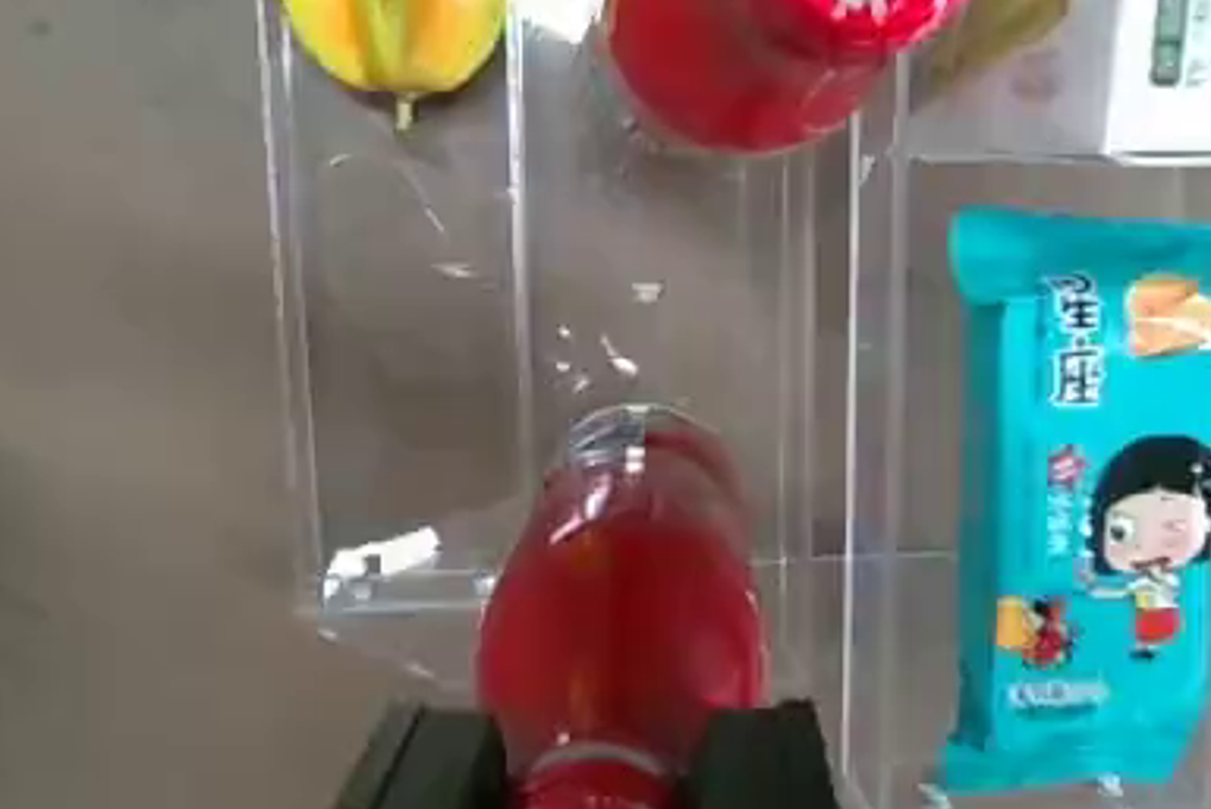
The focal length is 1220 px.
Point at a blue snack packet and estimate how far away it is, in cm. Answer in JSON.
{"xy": [1099, 322], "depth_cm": 23.0}
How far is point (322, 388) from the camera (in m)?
0.400
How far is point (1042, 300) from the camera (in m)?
0.228
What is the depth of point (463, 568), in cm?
41.6
